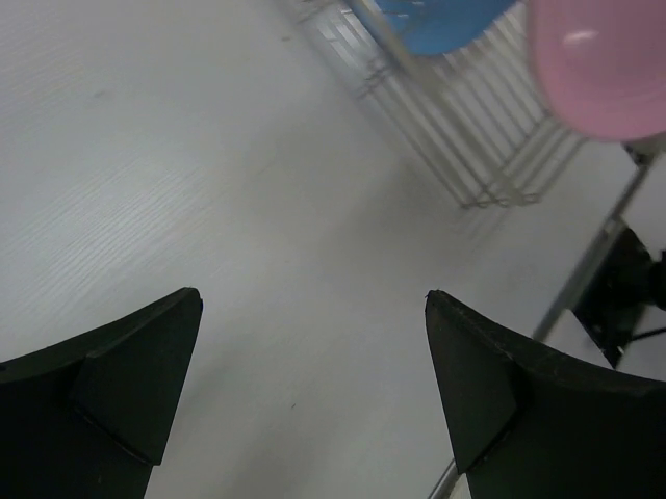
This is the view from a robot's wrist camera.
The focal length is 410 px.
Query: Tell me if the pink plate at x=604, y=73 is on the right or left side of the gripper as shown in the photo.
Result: right
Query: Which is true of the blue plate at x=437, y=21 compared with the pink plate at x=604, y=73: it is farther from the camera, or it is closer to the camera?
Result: farther
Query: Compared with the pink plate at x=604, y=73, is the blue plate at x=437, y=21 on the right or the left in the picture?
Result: left
